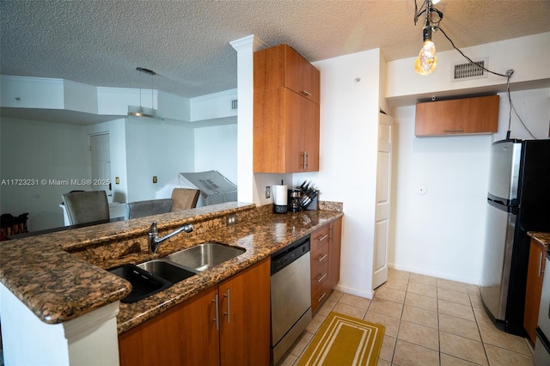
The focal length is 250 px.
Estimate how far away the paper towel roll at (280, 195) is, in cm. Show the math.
Edges: (279, 184), (279, 205)
True size ~ 22.0 cm
Size in pixels = 205 - 184 = 21 px
Depth = focal length * true size / size in pixels = 250 * 22.0 / 21 = 261.9 cm
